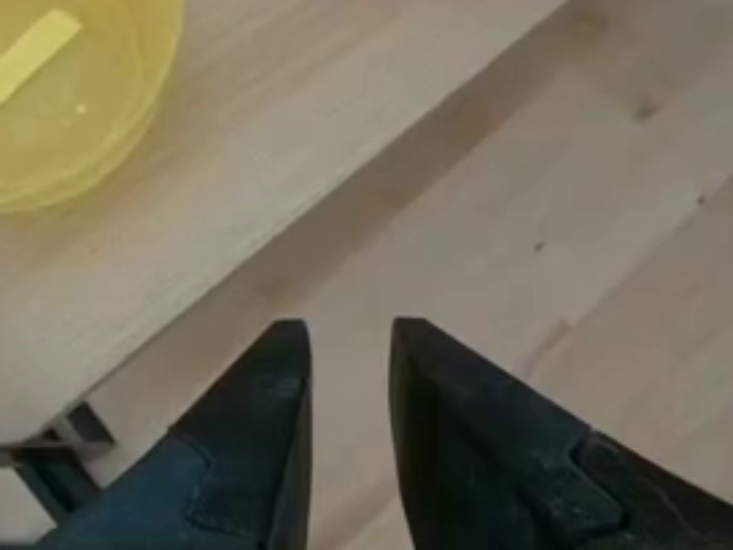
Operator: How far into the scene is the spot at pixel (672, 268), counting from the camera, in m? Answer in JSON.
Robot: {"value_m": 0.431}
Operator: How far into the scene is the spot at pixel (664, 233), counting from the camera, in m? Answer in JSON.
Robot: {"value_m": 0.434}
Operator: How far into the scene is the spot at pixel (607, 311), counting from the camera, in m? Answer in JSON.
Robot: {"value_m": 0.424}
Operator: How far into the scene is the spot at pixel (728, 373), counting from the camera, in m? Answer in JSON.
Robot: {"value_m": 0.425}
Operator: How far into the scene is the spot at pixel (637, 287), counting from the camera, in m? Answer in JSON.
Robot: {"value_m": 0.427}
